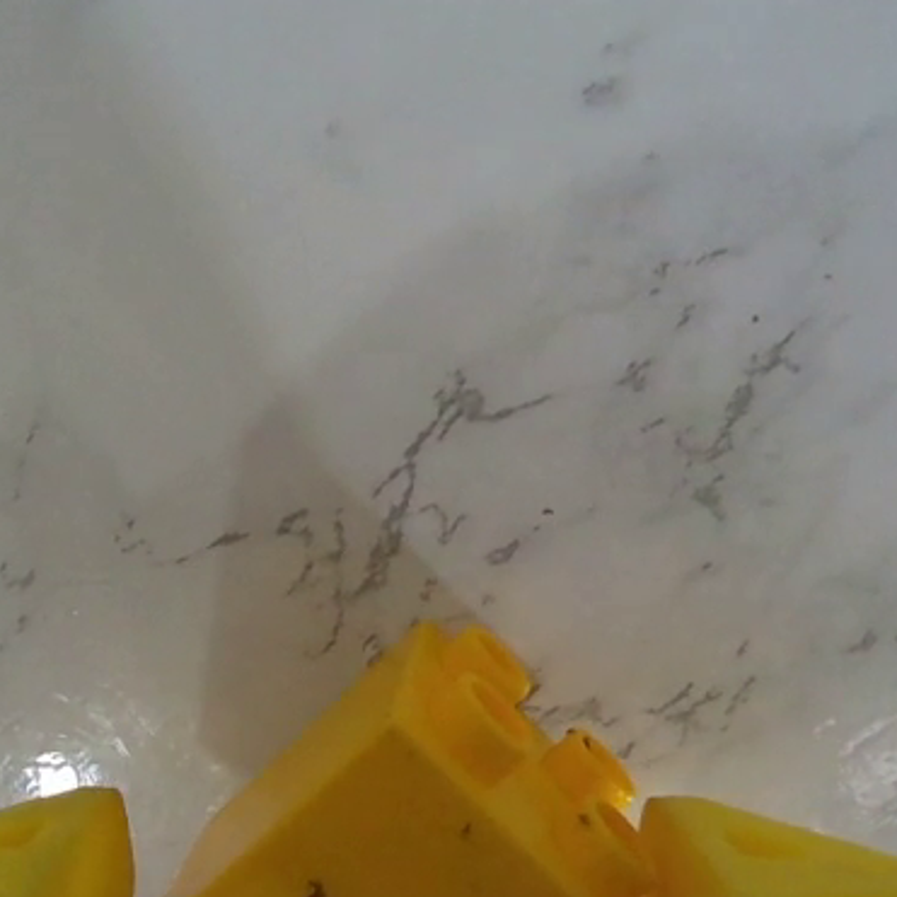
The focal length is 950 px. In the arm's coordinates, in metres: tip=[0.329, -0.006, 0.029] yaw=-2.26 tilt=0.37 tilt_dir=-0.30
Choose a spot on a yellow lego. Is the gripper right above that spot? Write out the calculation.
Yellow lego: pixel (407, 895)
Going straight down, the gripper lands at: (385, 844)
Error right in the image ~ 0.004 m
Error up in the image ~ 0.002 m
Image right, in the arm's axes = (cos(yaw), sin(yaw)) = (cos(-2.26), sin(-2.26)) = (-0.636, -0.772)
Image up, in the arm's axes = (-sin(yaw), cos(yaw)) = (0.772, -0.636)
Move = error right * image right + error up * image up = 0.004 * (-0.636, -0.772) + 0.002 * (0.772, -0.636) = (-0.001, -0.004) m
New position = tip + move = (0.329, -0.006) + (-0.001, -0.004) = (0.328, -0.010) m
Length of the move = sqrt((-0.001)**2 + (-0.004)**2) = 0.004 m
Lined up (within 0.02 m)? 0.004 < 0.02, so yes
